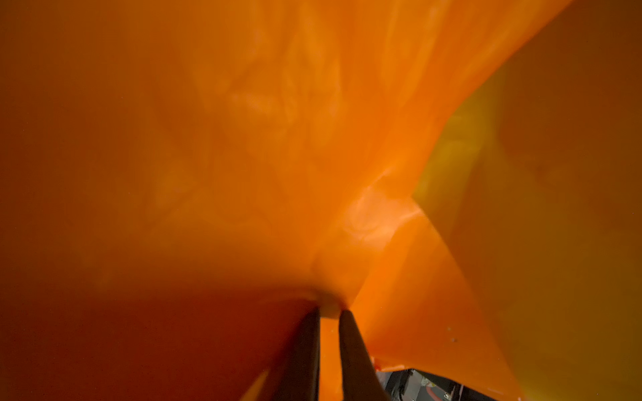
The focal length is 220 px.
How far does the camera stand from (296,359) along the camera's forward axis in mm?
69

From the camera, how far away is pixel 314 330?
81mm

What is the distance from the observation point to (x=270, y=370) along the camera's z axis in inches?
2.99

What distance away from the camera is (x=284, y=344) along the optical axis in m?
0.080

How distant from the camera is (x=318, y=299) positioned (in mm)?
91

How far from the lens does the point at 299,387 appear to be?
0.060m

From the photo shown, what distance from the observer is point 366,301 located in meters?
0.110

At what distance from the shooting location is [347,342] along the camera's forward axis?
0.075 m

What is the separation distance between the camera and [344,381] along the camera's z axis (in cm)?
6.6
